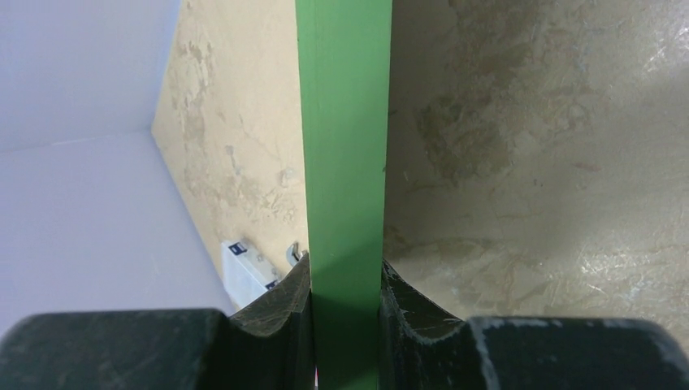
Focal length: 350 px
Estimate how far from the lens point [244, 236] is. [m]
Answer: Roughly 0.690 meters.
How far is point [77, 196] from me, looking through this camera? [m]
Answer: 0.780 meters.
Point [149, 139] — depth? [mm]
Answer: Roughly 912 millimeters.
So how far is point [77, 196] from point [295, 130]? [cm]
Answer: Somewhere around 62.7 centimeters.
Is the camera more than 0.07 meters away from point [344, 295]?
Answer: yes
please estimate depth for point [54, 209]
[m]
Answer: Roughly 0.748 meters.
